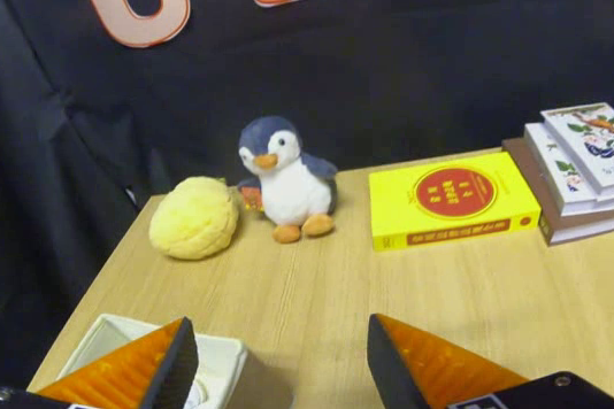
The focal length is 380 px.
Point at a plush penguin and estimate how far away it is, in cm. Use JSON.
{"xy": [285, 179], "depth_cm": 62.6}
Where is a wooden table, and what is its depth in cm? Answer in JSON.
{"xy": [561, 317], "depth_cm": 33.7}
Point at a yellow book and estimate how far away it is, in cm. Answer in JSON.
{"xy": [452, 200], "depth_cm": 55.0}
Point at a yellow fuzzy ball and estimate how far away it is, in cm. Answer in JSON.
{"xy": [193, 217], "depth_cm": 62.8}
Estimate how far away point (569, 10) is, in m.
0.514
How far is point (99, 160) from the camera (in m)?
1.075
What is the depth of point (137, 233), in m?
0.807
